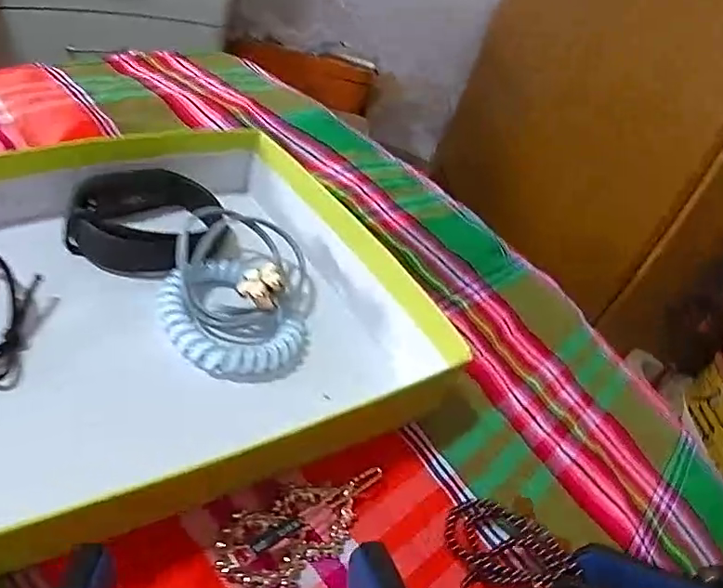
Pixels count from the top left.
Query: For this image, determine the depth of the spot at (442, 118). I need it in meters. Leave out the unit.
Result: 1.460
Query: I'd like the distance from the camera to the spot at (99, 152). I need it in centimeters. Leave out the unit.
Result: 21.5
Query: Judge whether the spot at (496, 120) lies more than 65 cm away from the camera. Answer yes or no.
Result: yes
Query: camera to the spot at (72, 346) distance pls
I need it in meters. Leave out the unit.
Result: 0.170
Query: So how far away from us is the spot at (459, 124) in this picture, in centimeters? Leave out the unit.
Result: 140.7
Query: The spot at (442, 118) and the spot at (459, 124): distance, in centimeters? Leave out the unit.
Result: 7.0
